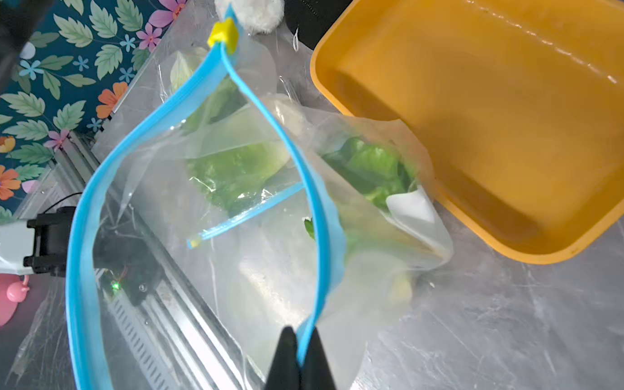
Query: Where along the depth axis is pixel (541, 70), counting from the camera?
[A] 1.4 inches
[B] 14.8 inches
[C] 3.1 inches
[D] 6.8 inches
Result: B
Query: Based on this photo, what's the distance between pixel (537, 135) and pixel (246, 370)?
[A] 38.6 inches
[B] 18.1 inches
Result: B
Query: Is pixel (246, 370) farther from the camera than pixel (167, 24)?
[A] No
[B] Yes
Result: A
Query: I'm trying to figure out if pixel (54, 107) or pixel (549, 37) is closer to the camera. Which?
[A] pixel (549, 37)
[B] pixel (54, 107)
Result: A
